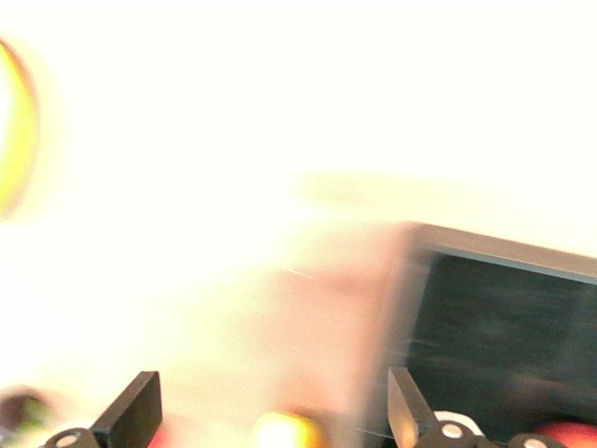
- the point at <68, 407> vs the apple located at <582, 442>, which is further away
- the point at <68, 407>
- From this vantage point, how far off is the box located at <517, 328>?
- 0.332 metres
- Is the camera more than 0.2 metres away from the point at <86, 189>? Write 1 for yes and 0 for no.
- 1
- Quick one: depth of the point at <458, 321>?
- 0.338 metres
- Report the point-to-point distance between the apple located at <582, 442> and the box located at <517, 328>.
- 0.104 metres
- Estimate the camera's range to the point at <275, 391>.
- 0.386 metres
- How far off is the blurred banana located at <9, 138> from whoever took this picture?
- 0.355 metres
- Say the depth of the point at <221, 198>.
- 0.344 metres
